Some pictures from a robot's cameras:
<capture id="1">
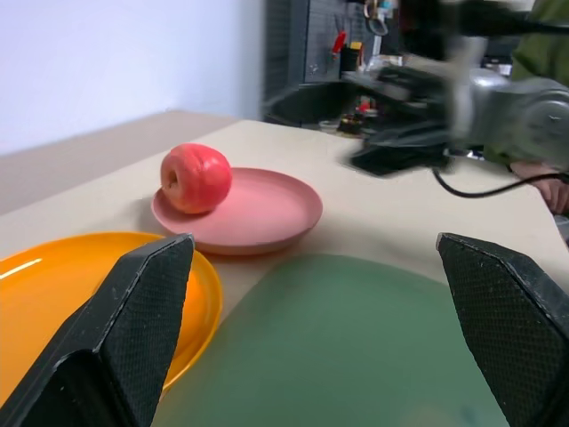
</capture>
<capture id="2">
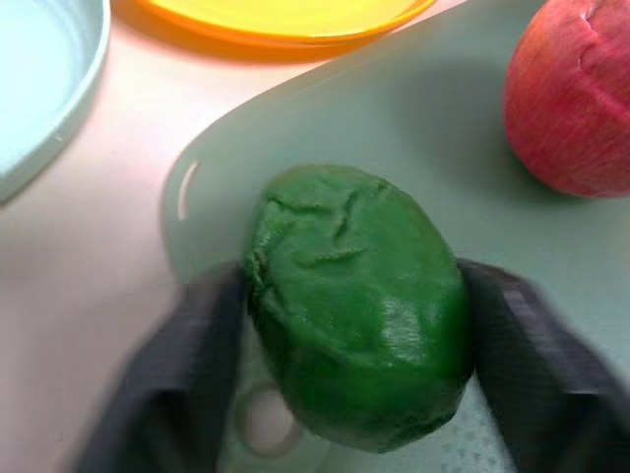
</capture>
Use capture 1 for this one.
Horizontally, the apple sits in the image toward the left.
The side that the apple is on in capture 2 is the right.
